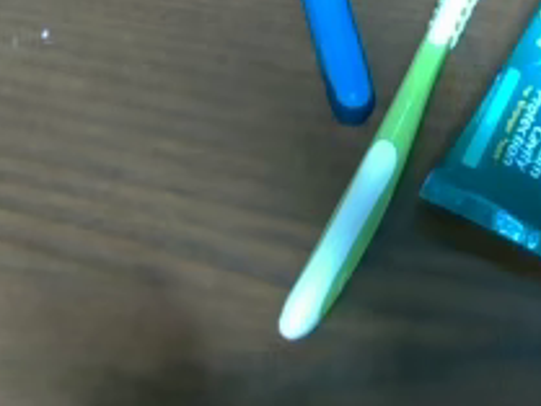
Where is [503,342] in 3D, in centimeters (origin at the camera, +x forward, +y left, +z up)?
(18.4, -5.1, -3.0)

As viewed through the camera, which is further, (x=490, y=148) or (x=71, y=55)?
(x=71, y=55)

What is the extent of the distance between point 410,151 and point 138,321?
0.075 meters

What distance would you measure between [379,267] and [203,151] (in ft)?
0.170

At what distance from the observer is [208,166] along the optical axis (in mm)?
206

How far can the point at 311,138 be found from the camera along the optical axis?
0.208 meters

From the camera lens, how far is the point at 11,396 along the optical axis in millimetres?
188

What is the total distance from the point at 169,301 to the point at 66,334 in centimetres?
2.3

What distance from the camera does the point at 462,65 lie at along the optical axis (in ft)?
0.699

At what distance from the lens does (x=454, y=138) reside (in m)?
0.205

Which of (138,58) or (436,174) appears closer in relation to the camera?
(436,174)

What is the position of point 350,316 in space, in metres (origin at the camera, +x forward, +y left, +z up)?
(0.189, -0.018, -0.025)

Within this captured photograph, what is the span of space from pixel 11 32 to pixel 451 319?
0.136m

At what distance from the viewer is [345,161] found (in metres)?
0.204

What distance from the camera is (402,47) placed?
217 mm

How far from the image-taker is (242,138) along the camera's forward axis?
209 millimetres

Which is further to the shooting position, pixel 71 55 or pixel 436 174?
pixel 71 55

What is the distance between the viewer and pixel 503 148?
0.190 meters

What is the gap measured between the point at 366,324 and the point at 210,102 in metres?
0.069

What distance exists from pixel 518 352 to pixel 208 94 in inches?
3.84

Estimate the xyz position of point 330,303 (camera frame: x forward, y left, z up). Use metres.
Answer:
(0.188, -0.014, -0.022)
